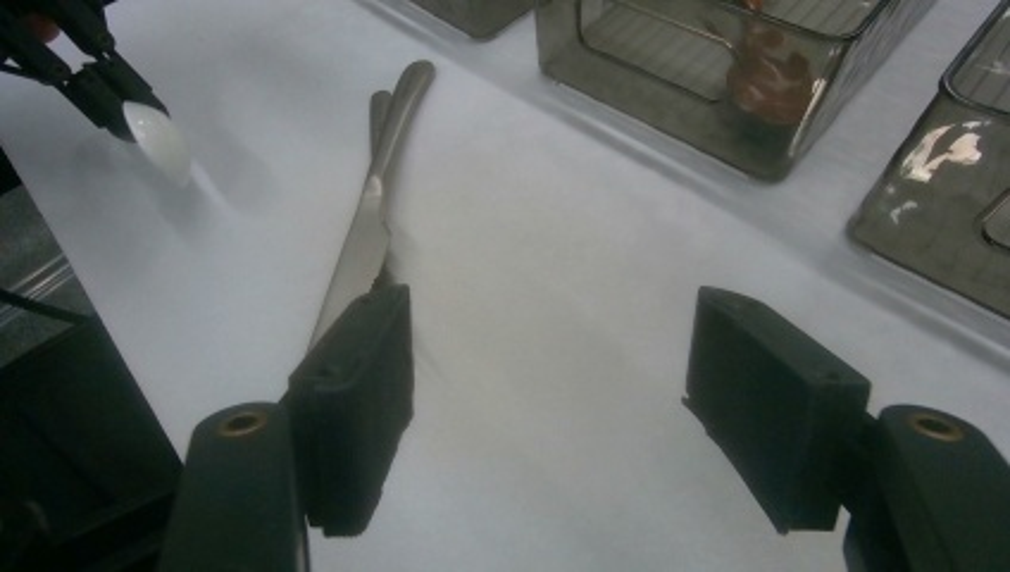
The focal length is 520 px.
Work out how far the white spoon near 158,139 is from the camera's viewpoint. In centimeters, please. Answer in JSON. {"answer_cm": 26.7}
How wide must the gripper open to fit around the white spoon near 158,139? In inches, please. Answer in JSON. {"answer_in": 0.8}
